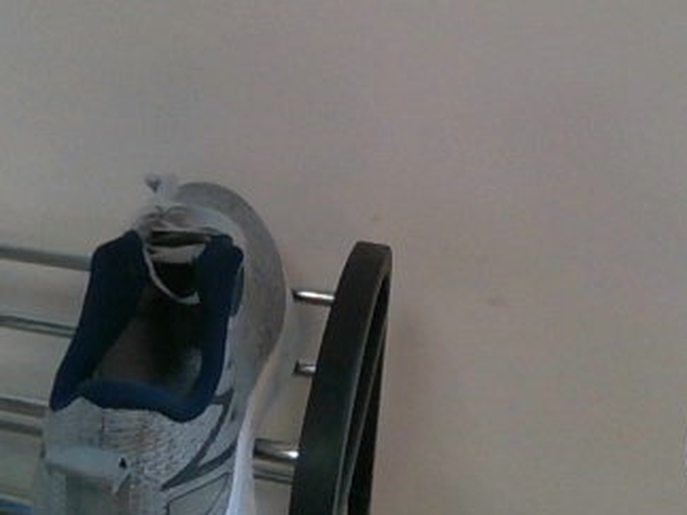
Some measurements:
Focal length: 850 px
### Suppose you drive the end effector forward by 40 centimetres. Would you still come up short of the shoe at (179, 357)? Return a boolean.
false

### State the lateral offset of the shoe with respect to the gripper tips. Say it as you would aloud.
five centimetres to the left

